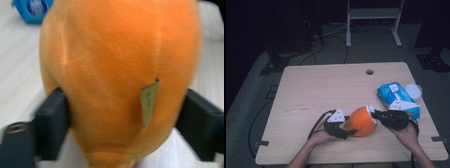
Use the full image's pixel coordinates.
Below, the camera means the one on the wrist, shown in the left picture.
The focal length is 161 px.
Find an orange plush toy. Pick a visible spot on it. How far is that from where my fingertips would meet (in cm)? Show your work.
Where the fingertips would meet: pixel (120, 95), depth ≈ 11.4 cm
Orange plush toy: pixel (117, 76), depth ≈ 6.7 cm
Forward = object depth - fingertip depth = 6.7 - 11.4 = -4.7 cm
Right of the fingertips ≈ -0.5 cm
Down from the fingertips ≈ -1.1 cm
Straight-line distance = √(forward² + right² + down²) = √((-4.7)² + (-0.5)² + (-1.1)²) = 4.9 cm
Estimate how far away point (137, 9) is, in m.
0.063
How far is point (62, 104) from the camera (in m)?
0.074
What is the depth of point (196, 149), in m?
0.075
